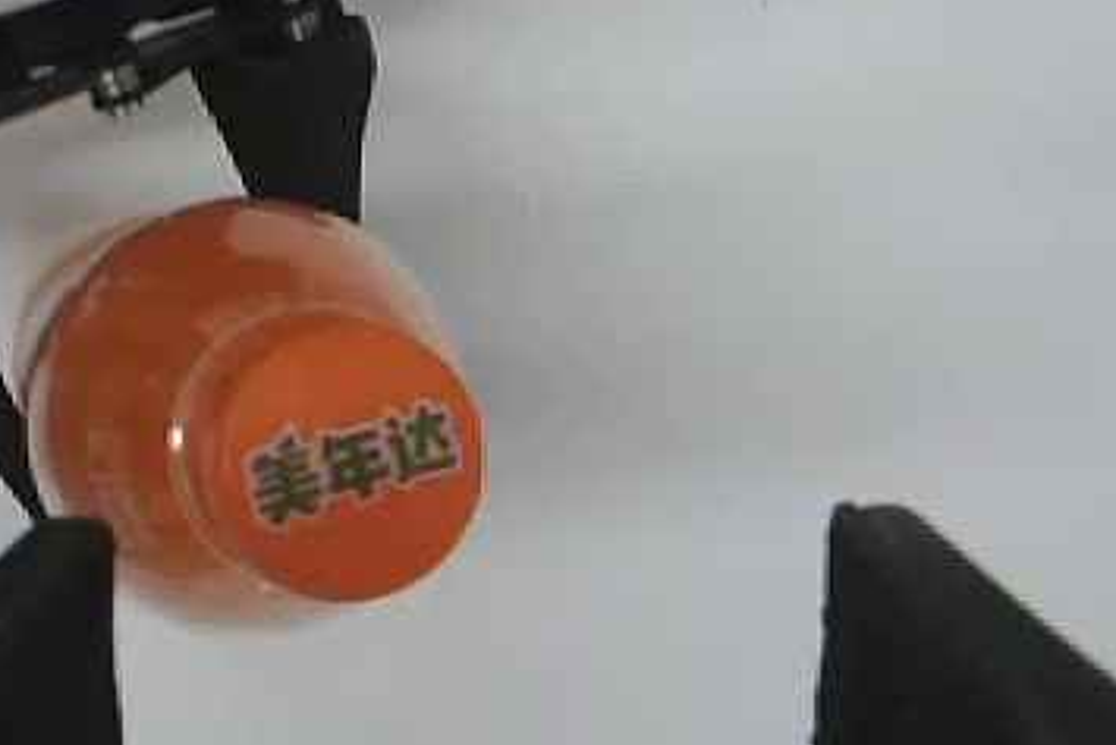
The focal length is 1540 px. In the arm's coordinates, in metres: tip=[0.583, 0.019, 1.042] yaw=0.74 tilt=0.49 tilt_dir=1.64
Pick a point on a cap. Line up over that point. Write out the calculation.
Cap: at (356, 460)
Going straight down, the gripper lands at: (351, 535)
Gap right in the picture ~ 0.000 m
Gap up in the picture ~ 0.008 m
Picture right, in the arm's axes = (cos(yaw), sin(yaw)) = (cos(0.74), sin(0.74)) = (0.738, 0.674)
Picture up, in the arm's axes = (-sin(yaw), cos(yaw)) = (-0.674, 0.738)
Move = gap right * picture right + gap up * picture up = 0.000 * (0.738, 0.674) + 0.008 * (-0.674, 0.738) = (-0.005, 0.006) m
New position = tip + move = (0.583, 0.019) + (-0.005, 0.006) = (0.578, 0.025) m
Length of the move = sqrt((-0.005)**2 + 0.006**2) = 0.008 m
Lined up before moving (within 0.02 m)? 0.008 < 0.02, so yes
